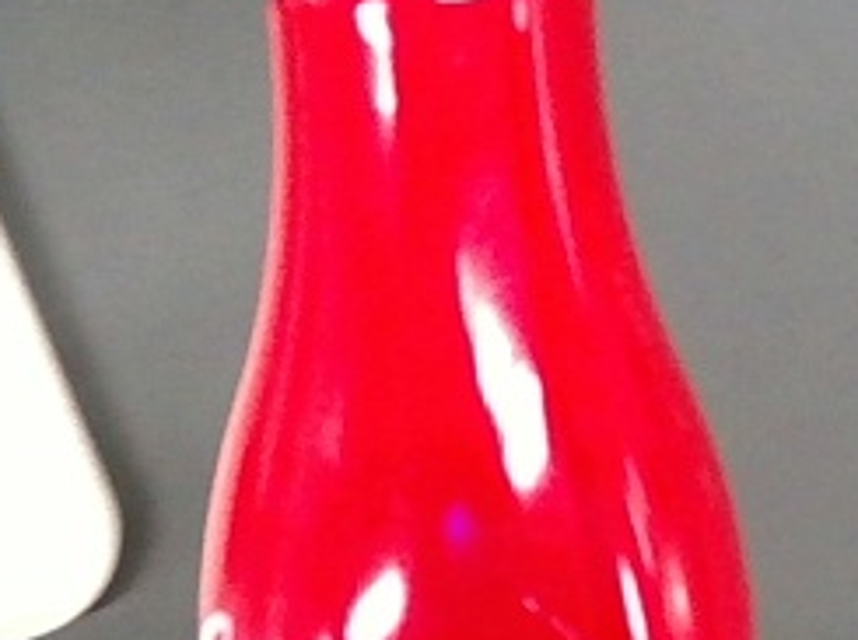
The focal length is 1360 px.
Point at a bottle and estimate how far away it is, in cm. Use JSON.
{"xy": [478, 610], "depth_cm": 10.4}
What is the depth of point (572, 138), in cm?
10.6
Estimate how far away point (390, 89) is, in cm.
10.2
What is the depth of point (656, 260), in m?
0.412
